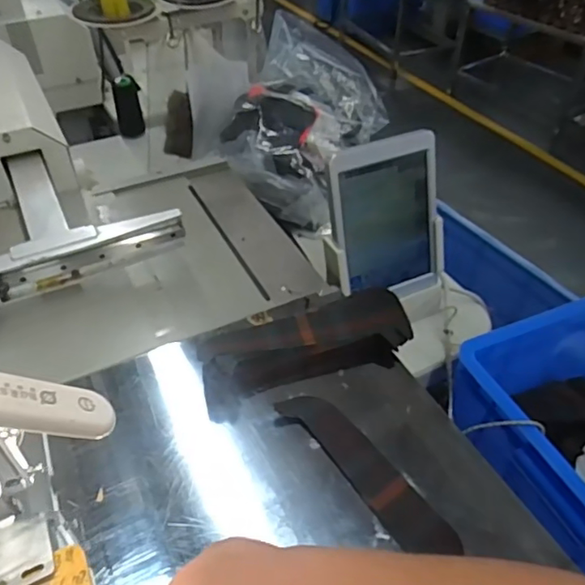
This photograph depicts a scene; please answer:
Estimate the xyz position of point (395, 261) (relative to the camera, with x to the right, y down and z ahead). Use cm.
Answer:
(13.5, -4.1, 70.6)

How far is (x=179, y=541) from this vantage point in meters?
0.412

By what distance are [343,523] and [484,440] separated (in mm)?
279

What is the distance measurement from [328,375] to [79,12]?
61.2 cm

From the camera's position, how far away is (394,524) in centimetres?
42.2

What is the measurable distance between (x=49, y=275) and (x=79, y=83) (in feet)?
2.147

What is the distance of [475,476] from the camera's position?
17.72 inches

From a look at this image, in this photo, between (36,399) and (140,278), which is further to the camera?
(140,278)

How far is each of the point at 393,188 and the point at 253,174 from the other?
0.937ft

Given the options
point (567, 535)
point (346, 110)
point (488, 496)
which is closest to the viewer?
point (488, 496)

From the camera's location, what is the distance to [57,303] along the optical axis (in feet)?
1.944

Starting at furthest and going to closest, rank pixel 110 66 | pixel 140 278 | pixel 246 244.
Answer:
1. pixel 110 66
2. pixel 246 244
3. pixel 140 278

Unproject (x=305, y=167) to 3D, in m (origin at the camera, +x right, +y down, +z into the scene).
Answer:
(0.021, -0.192, 0.828)

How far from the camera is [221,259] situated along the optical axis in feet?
2.144

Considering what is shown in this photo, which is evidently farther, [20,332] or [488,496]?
[20,332]

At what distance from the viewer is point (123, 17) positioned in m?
0.750

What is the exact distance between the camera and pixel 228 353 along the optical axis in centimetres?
48.0

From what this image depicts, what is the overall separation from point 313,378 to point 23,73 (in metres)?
0.703

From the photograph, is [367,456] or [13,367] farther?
[13,367]

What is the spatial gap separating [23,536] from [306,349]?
0.277m

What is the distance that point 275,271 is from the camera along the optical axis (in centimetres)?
65.2

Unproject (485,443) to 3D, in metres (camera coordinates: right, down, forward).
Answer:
(0.226, 0.176, 0.630)

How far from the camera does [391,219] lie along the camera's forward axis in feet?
2.223
